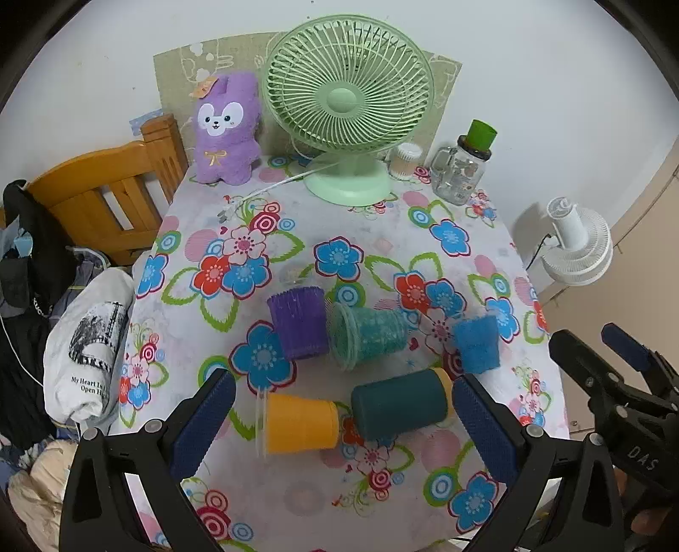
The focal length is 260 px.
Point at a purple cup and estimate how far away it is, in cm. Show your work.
Pixel: (298, 309)
Edges: (293, 288), (307, 357)
Size in pixels = sqrt((307 - 293)^2 + (357 - 288)^2) = 70 px
Real size: about 7.6 cm
Distance from the camera = focal length * real size / size in pixels = 260 * 7.6 / 70 = 28.2 cm
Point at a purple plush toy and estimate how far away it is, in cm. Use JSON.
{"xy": [227, 116], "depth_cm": 33.8}
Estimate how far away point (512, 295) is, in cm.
40.2
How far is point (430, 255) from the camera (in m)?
0.416
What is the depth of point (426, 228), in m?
0.446
